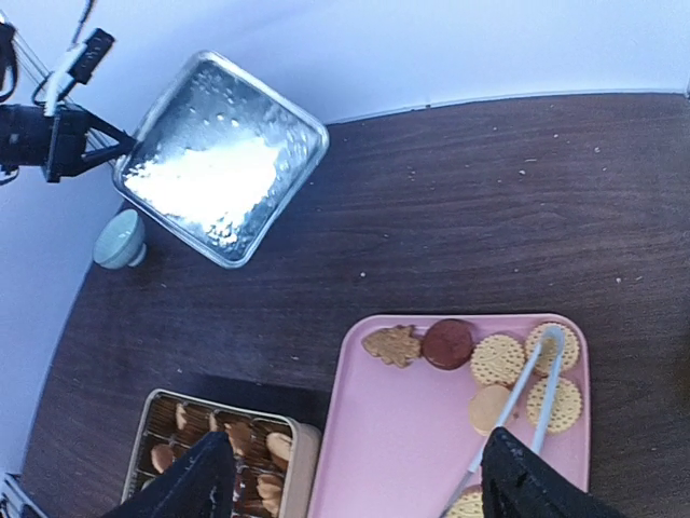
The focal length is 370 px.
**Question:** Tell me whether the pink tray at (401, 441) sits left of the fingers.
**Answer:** no

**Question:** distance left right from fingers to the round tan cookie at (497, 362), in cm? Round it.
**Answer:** right: 12 cm

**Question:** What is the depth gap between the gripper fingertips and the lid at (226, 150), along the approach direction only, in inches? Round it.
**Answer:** roughly 13 in

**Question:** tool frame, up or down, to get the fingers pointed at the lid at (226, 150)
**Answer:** up

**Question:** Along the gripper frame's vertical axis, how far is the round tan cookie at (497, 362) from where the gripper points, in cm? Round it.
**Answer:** down: 11 cm

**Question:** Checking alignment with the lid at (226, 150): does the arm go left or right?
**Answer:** left

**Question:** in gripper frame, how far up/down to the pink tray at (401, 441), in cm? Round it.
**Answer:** down: 17 cm

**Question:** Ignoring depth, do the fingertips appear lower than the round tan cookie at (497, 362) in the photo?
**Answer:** yes

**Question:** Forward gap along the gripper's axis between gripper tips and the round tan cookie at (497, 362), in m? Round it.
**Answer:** roughly 0.16 m

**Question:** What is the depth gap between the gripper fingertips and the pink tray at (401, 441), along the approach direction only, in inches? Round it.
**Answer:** roughly 5 in

